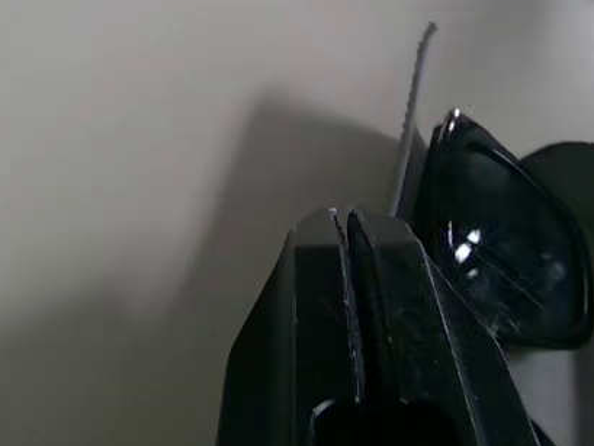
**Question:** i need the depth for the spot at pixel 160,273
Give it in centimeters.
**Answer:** 10.9 cm

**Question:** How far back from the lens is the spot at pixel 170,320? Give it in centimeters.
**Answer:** 10.6 cm

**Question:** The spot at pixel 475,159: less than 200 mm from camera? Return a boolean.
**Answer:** True

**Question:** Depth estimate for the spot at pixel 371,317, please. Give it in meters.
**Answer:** 0.066 m

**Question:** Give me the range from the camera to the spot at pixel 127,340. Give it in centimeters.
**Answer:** 10.0 cm

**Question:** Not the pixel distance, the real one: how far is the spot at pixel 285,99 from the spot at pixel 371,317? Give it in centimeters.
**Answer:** 8.8 cm

